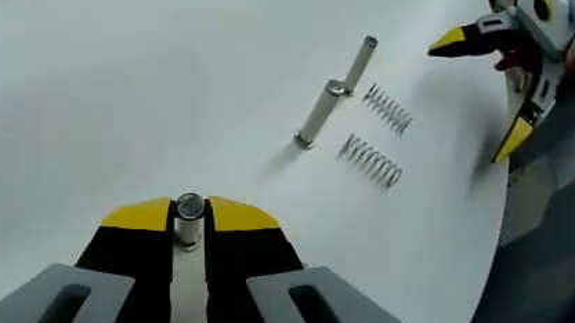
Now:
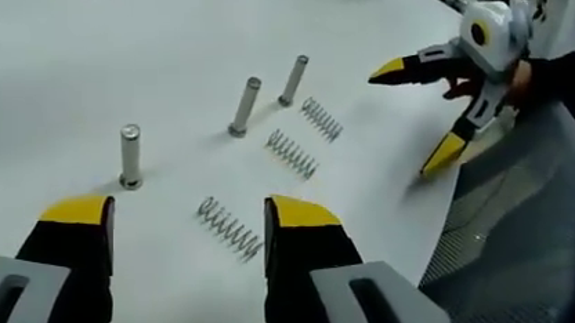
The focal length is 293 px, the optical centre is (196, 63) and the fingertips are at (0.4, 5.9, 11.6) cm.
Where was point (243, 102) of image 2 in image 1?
[318, 109]
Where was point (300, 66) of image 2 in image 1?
[368, 51]
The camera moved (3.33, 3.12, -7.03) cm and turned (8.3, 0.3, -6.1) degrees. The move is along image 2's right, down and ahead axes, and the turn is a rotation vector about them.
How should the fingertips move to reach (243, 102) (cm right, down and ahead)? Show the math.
In image 1: (318, 109)
Lens distortion: too large to triangulate
Depth by eye ~ 23.8 cm
Right of the camera = (x - centre x) * depth / focal length = (243 - 196) * 23.8 / 293 = 3.8 cm
Down from the camera = (y - centre y) * depth / focal length = (102 - 63) * 23.8 / 293 = 3.2 cm
Offset = (right, down, depth) - fingertips = (3.8, 3.2, 23.8) - (0.4, 5.9, 11.6) = (3.4, -2.7, 12.2) cm
Between the fingers? no
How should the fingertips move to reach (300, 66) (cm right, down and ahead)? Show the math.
In image 1: (368, 51)
Lens distortion: too large to triangulate
Depth by eye ~ 27.4 cm
Right of the camera ~ 10.2 cm
Down from the camera ~ 0.3 cm
Offset = (right, down, depth) - fingertips = (10.2, 0.3, 27.4) - (0.4, 5.9, 11.6) = (9.8, -5.6, 15.8) cm
Between the fingers? no
